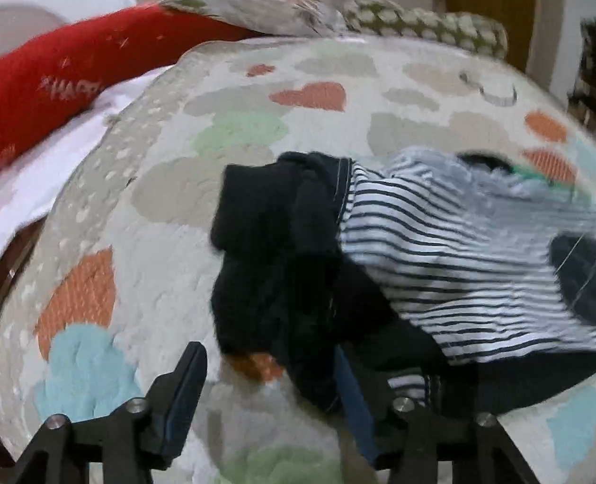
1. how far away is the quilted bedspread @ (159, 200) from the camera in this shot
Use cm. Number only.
21.7
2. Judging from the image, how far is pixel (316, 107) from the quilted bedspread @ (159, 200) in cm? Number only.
19.2
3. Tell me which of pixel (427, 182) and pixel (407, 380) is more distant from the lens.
pixel (427, 182)
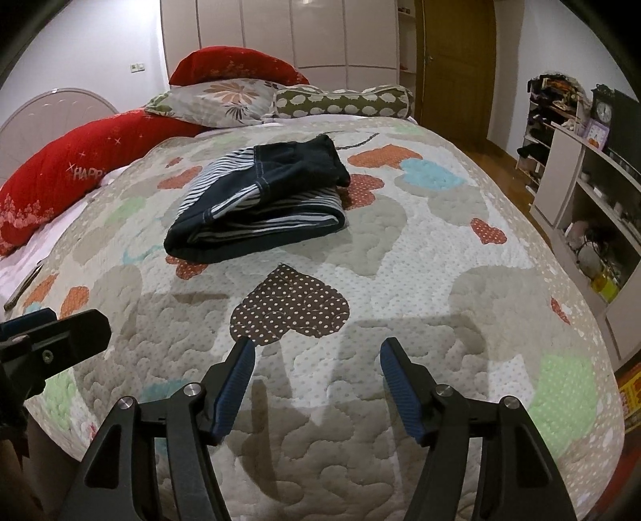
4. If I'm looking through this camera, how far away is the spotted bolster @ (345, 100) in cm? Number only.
55.8
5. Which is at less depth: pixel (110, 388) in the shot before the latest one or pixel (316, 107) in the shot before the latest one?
pixel (110, 388) in the shot before the latest one
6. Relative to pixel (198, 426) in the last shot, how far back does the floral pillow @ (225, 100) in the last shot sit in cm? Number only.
50.3
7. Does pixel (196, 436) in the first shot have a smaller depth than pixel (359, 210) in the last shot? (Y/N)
Y
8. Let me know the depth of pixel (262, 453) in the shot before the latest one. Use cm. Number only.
10.6
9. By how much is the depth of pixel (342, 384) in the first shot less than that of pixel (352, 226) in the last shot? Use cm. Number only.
11.9
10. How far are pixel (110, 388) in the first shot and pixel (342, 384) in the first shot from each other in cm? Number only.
12.4
